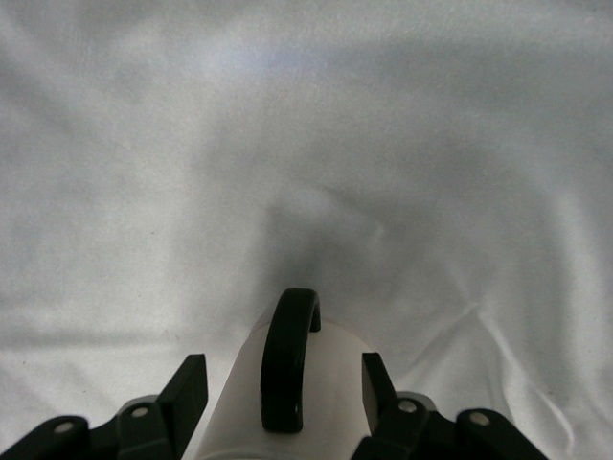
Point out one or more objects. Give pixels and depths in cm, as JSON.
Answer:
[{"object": "white mug", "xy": [287, 402], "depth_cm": 12.6}]

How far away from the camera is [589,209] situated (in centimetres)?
15.9

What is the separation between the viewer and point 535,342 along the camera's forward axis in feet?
0.64

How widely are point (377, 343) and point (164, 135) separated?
16.1 centimetres

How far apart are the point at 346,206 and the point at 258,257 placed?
57 mm

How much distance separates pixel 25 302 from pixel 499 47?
0.31m

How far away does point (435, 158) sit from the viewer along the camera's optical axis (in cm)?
16.0

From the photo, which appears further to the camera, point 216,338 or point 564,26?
point 216,338

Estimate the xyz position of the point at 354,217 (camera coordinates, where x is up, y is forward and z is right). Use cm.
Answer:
(0.7, 17.9, 2.2)

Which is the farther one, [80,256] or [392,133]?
[80,256]

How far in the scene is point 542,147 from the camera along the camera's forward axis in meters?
0.15

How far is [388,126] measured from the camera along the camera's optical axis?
15.7 centimetres

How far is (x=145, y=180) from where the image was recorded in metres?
0.19

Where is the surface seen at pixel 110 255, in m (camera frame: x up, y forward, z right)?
(-0.014, 0.217, -0.117)

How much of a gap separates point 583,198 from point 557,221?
1.3cm

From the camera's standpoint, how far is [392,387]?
0.12 meters

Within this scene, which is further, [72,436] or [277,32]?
[277,32]

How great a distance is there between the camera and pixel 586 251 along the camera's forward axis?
0.17 meters
